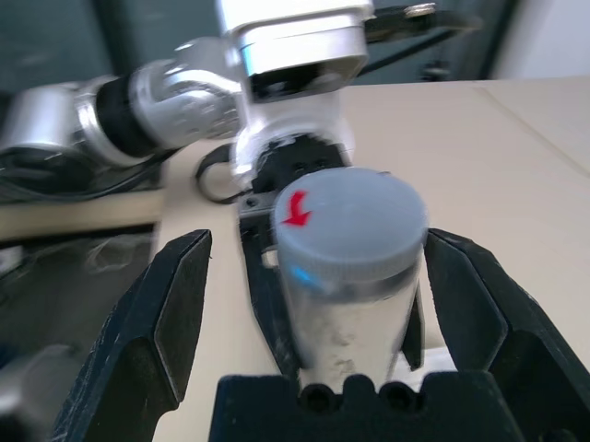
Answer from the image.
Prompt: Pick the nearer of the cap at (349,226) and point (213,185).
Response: the cap at (349,226)

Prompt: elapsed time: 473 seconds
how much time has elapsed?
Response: 473 seconds have elapsed.

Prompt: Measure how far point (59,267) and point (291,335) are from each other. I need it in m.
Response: approximately 1.320 m

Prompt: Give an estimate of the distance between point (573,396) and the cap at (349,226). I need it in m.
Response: approximately 0.066 m

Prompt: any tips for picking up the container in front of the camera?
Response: grip the sides gently, keep it upright

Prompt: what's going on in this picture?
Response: a gripper's dark fingers are around a pale, capped container on a light tabletop, with a white and silver robot arm behind it.

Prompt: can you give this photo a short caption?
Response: robot gripper meets capped container

